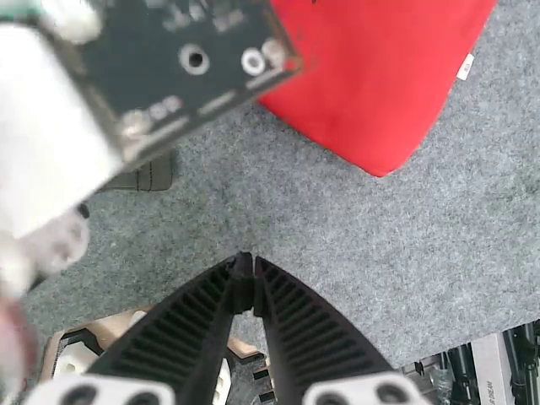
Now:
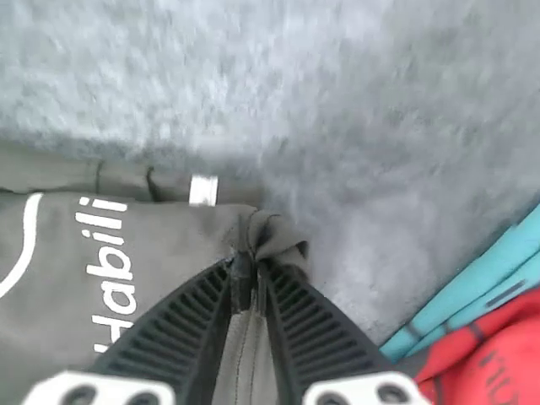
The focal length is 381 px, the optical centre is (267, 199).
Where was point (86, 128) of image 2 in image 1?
out of view
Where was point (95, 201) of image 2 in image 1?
out of view
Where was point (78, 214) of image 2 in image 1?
out of view
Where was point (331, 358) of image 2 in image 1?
on the gripper
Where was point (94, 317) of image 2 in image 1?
out of view
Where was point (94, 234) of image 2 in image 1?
out of view
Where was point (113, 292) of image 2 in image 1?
out of view
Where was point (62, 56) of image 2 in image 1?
out of view
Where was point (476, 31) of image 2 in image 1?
out of view
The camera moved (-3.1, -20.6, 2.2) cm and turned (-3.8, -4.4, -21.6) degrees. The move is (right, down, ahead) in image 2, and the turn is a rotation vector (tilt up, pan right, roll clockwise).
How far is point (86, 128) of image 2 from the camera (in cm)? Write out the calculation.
Same point in image 1: out of view, so can't triangulate
Estimated depth ≈ 15.7 cm
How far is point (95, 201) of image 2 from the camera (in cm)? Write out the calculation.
Same point in image 1: out of view, so can't triangulate
Estimated depth ≈ 15.1 cm
